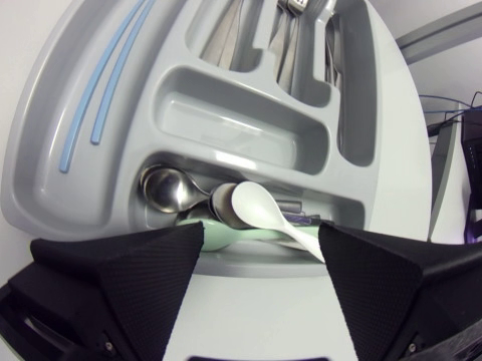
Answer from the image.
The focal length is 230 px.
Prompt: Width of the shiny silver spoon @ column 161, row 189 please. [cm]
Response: 2.8

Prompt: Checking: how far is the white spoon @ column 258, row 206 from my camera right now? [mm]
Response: 154

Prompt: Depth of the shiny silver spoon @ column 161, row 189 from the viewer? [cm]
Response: 12.8

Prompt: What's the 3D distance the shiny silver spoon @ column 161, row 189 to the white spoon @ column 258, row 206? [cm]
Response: 6.5

